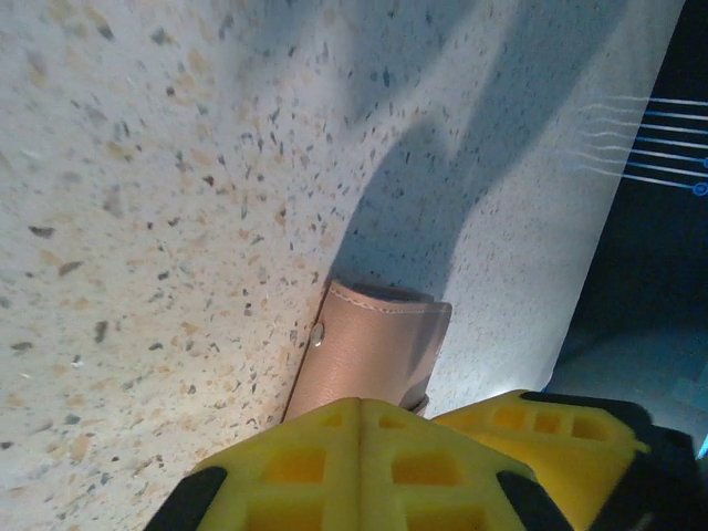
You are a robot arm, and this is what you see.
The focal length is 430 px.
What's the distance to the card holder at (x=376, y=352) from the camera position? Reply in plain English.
I'd estimate 12.8 cm.
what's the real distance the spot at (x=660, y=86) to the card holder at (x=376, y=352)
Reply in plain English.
Roughly 67.3 cm.
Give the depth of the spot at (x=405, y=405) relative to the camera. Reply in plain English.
About 16.2 cm from the camera.
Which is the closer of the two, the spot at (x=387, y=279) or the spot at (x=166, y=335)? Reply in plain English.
It looks like the spot at (x=166, y=335) is nearer.
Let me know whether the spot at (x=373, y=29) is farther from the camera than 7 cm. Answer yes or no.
Yes.
